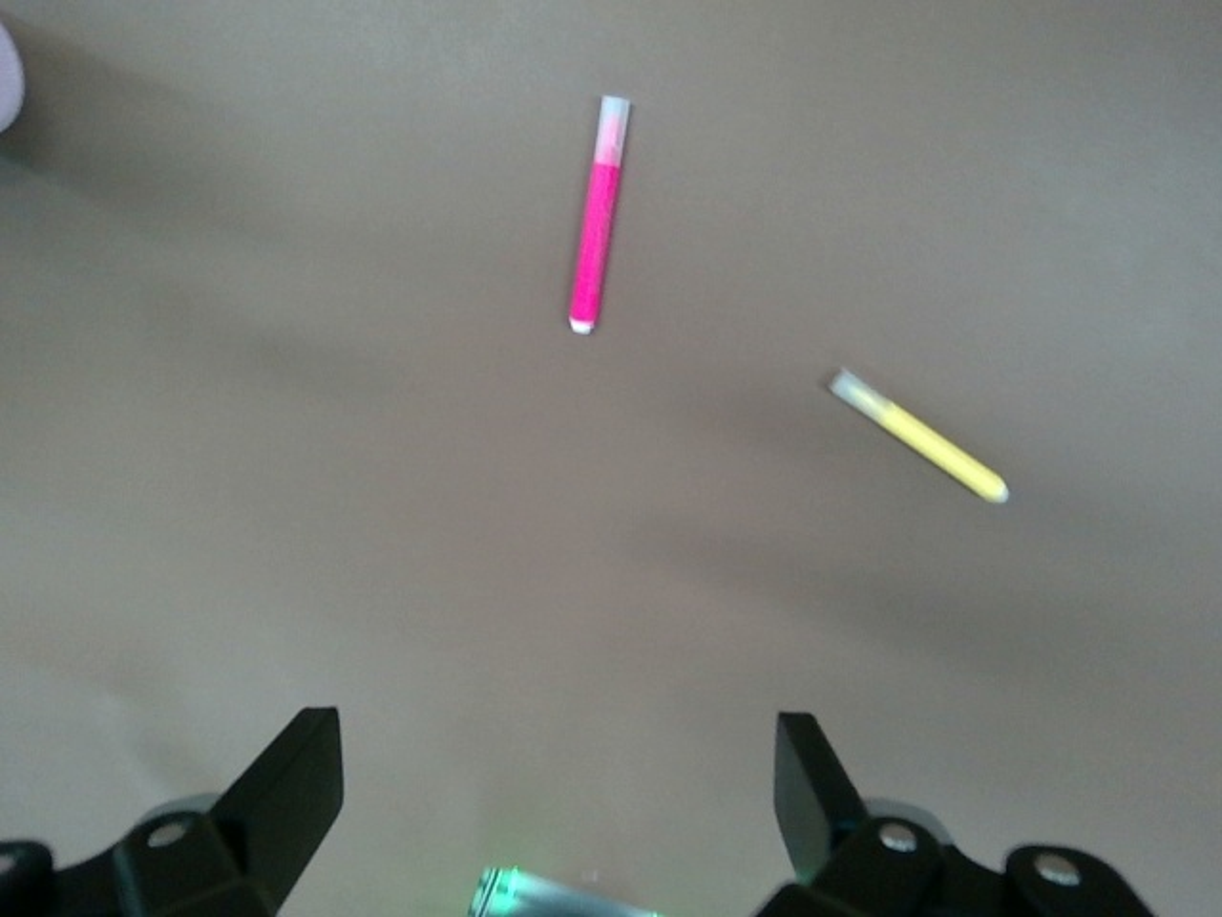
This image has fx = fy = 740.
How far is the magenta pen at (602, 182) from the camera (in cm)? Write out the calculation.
Physical span ≈ 13.3 cm
Edge pixels: (581, 333), (615, 99)
Apparent span = √((615 − 581)² + (333 − 99)²) = 236 px
Depth = focal length × physical span / apparent span = 740 × 13.3 / 236 = 41.7 cm
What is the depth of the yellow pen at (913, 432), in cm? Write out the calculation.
Physical span ≈ 13.8 cm
Edge pixels: (835, 379), (1006, 497)
Apparent span = √((1006 − 835)² + (497 − 379)²) = 208 px
Depth = focal length × physical span / apparent span = 740 × 13.8 / 208 = 49.1 cm
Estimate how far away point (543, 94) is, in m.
0.418
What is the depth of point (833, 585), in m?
0.511
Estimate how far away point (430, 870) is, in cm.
64.1
